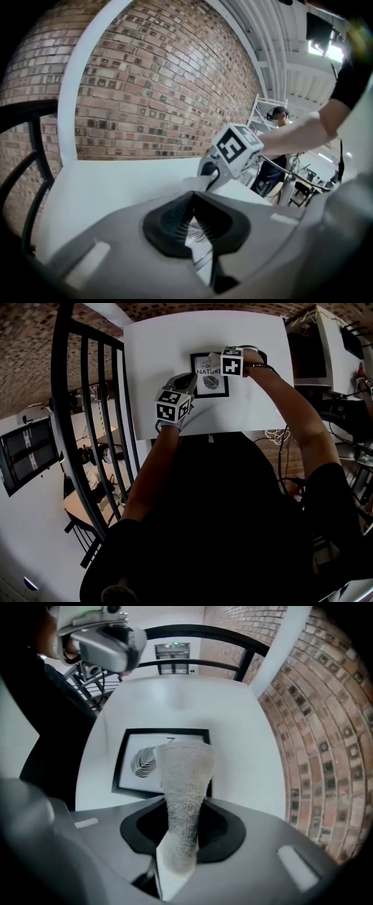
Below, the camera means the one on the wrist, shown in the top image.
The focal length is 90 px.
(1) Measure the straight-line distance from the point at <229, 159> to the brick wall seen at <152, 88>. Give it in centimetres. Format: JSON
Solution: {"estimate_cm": 60.8}
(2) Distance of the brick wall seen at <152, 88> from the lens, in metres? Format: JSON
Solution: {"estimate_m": 0.482}
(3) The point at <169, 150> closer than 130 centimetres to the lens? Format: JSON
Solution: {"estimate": true}
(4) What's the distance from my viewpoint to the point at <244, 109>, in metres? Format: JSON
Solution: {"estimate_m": 1.294}
